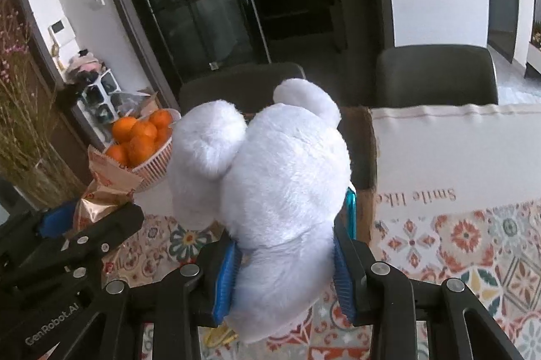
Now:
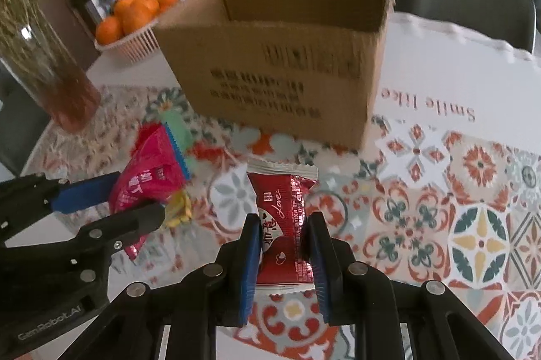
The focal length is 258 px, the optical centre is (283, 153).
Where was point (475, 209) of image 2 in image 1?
[467, 272]
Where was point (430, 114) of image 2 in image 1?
[418, 206]
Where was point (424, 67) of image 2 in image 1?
[406, 162]
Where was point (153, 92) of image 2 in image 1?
[171, 221]
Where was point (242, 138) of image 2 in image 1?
hidden
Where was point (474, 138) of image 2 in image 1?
[457, 215]
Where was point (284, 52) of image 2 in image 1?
hidden
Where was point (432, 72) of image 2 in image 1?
[414, 164]
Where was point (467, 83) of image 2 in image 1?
[444, 165]
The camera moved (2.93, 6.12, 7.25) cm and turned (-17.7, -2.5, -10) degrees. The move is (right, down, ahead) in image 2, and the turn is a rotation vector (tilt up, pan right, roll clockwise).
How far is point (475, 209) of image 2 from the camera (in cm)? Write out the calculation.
In image 1: (467, 272)
Lens distortion: too large to triangulate
Depth ≈ 22.8 cm
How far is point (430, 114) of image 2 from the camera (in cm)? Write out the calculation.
In image 1: (418, 206)
Lens distortion: too large to triangulate
Depth ≈ 30.3 cm
